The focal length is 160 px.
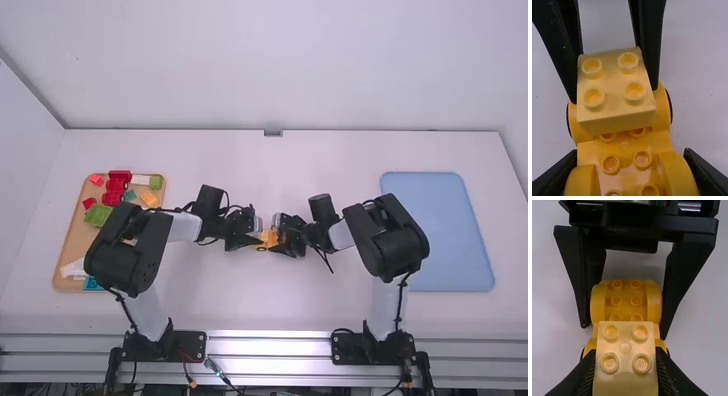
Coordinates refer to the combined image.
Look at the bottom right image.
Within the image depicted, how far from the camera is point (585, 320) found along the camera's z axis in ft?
0.436

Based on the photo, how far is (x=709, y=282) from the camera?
169 mm

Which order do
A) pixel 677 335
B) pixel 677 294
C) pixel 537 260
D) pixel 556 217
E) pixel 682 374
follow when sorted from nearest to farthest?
pixel 682 374
pixel 677 294
pixel 677 335
pixel 537 260
pixel 556 217

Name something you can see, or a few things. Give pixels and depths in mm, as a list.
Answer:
- pale yellow block (625,338): 87 mm

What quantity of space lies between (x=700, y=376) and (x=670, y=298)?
0.224 feet

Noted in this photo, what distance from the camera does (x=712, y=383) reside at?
0.403ft

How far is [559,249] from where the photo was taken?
0.107 m

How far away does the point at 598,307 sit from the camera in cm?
12.0

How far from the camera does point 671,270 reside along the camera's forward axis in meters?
0.105

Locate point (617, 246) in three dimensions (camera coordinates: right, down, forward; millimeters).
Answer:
(-11, -46, 142)

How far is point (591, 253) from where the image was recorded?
126 mm

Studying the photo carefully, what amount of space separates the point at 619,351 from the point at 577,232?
0.257 feet

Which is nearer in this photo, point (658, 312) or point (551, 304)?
point (658, 312)

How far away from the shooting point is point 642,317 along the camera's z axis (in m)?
0.120

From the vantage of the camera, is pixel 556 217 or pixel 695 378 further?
pixel 556 217

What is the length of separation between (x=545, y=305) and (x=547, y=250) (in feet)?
0.252

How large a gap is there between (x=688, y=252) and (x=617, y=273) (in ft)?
0.298

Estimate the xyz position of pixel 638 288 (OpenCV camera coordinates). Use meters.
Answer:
(0.007, -0.008, 0.127)
